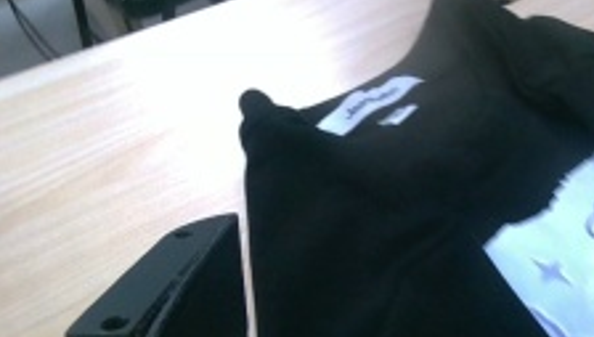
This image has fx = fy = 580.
farther from camera: pixel (59, 17) or pixel (558, 27)? -> pixel (59, 17)
What is the depth value of pixel (41, 200) in cm? -> approximately 26.3 cm
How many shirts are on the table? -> One shirt
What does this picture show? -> A black shirt with a pale printed design lies on a light wooden table, with part of a dark gripper at the lower left.
Need depth of pixel (361, 258) from the camera. (in cm) -> approximately 20.8 cm
Is the shirt @ (425, 333) at a shallower depth than the white neck label @ (372, 104)? -> yes
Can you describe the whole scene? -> A black garment with white tags inside its collar and a pale print on its front is spread on a light wood-grain surface. A dark gripper part reaches in from the bottom left, next to the fabric. Bright light reflects off the surface, and some dark objects and cables are visible beyond its far edge.
